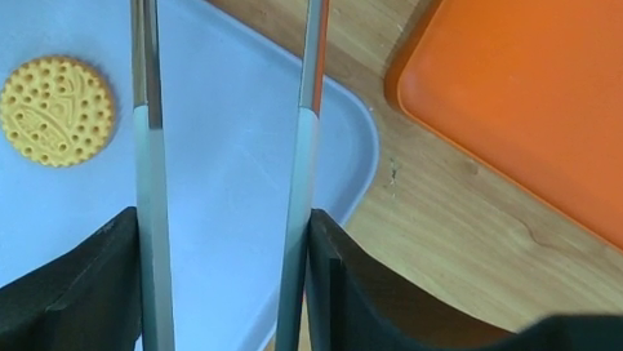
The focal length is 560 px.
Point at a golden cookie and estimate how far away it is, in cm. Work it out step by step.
Position in the image: (57, 94)
Opposite edges: (56, 57), (56, 165)
Size in the image = 165 - 57 = 108 px
Actual size: about 4.7 cm
Depth = focal length * actual size / size in the image = 560 * 4.7 / 108 = 24.4 cm
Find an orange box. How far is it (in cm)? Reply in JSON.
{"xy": [596, 62], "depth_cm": 28.1}
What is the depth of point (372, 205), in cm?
28.2
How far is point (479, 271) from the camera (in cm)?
29.9
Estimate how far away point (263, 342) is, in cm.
27.7
